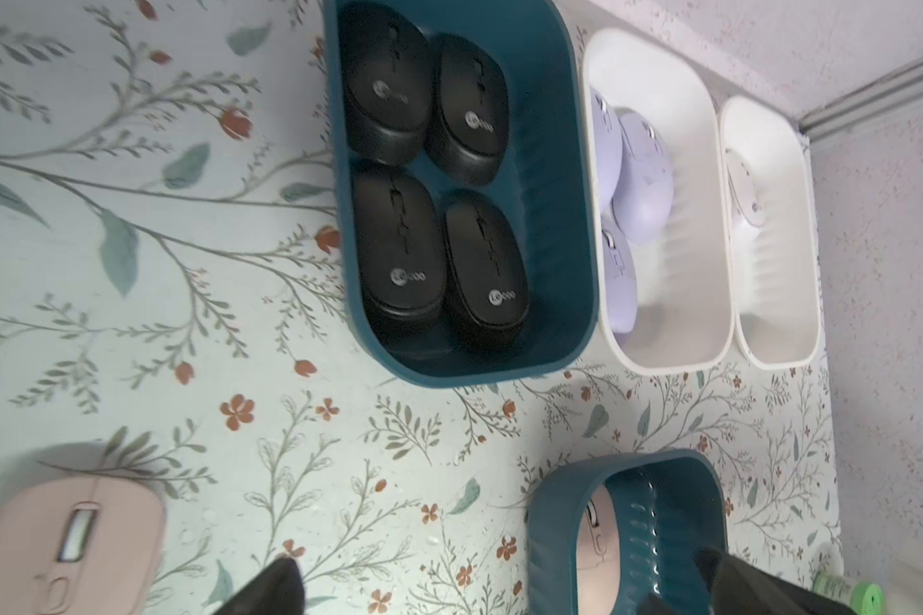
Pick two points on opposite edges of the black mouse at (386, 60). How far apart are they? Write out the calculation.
True span: about 9.5 cm
Edges: (382, 5), (395, 164)
Span in pixels = sqrt((395 - 382)^2 + (164 - 5)^2) = 160 px
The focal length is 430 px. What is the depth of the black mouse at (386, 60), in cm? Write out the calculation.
Depth = focal length * true span / span in pixels = 430 * 9.5 / 160 = 25.5 cm
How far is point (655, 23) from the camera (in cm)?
48.4
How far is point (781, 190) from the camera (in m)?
0.496
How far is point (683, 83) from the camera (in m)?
0.385
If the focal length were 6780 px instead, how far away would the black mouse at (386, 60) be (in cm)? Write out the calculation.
Depth = focal length * true span / span in pixels = 6780 * 9.5 / 160 = 402.6 cm
